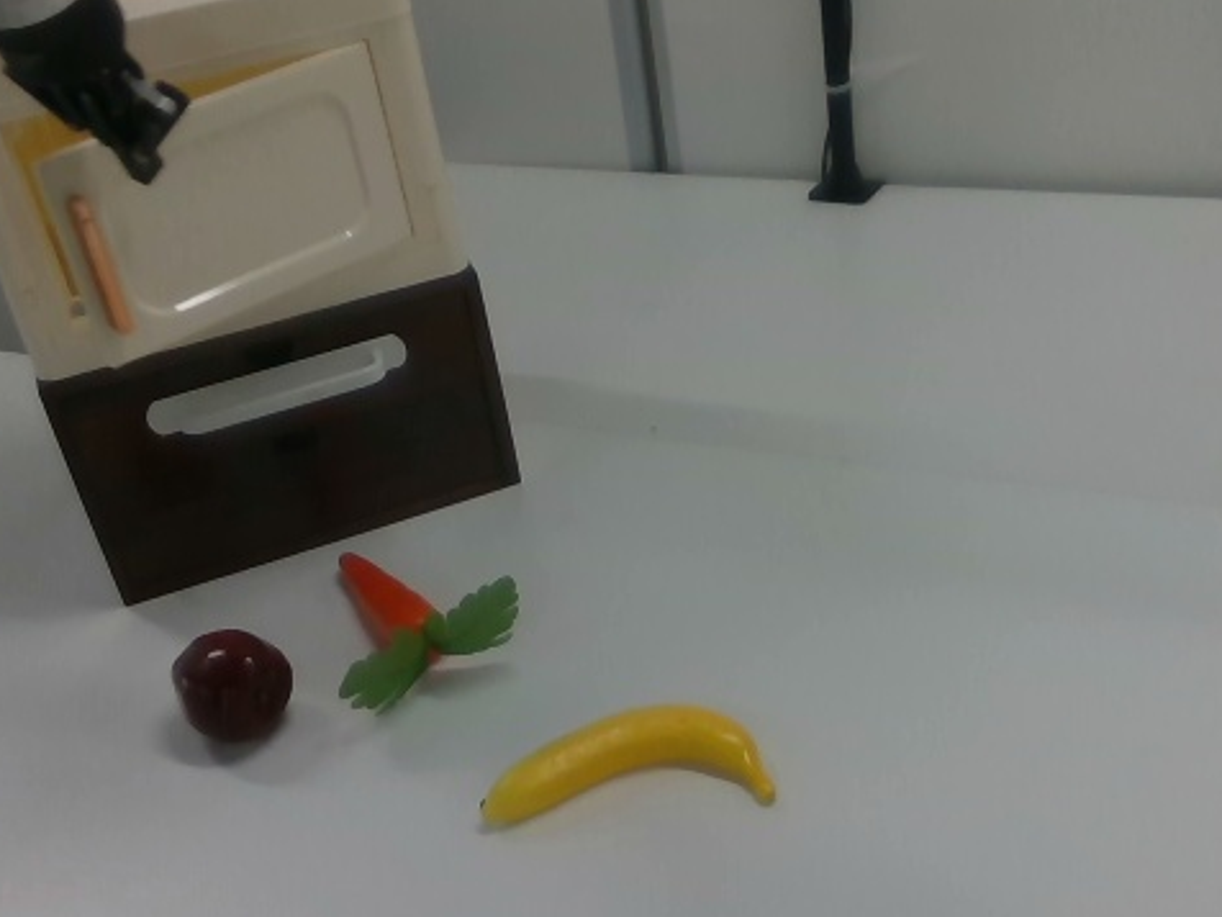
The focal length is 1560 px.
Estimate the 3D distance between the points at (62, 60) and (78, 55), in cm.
0.9
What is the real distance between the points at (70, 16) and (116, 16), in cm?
4.0
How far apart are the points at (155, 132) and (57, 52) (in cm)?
8.1
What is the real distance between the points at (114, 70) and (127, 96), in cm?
1.9
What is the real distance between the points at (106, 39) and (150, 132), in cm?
6.8
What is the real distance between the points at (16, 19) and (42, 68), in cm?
4.6
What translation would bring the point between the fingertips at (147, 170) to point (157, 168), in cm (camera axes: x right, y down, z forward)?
1.1, 0.1, -1.3
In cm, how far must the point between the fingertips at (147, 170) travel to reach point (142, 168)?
1.9
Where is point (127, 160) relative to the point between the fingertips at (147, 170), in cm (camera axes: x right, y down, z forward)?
-0.4, -0.1, -2.8
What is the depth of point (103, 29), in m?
0.907
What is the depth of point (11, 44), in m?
0.889
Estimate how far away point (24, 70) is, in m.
0.909
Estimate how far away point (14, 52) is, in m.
0.896
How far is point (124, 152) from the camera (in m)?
1.010
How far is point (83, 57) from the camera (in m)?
0.906
